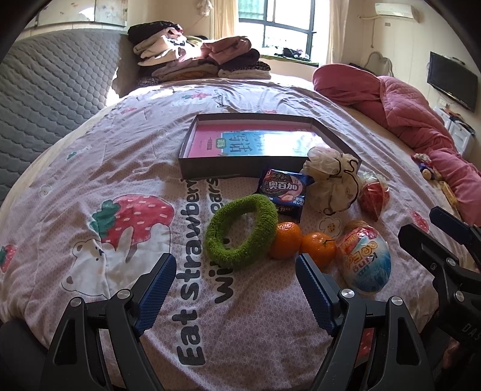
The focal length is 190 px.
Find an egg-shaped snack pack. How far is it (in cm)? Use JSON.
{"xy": [365, 260], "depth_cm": 12.7}
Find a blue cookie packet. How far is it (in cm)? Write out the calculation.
Position in the image: (283, 189)
Edges: (258, 183), (304, 198)
Apparent span = √((304 − 258)² + (198 − 183)²) = 48 px
Physical span ≈ 5.8 cm
Depth = focal length × physical span / apparent span = 190 × 5.8 / 48 = 23.0 cm
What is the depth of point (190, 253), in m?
0.178
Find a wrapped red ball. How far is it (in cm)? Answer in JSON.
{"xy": [373, 195], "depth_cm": 19.7}
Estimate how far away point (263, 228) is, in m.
0.158
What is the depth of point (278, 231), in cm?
16.8
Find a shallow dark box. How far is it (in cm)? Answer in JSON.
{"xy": [210, 169], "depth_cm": 25.5}
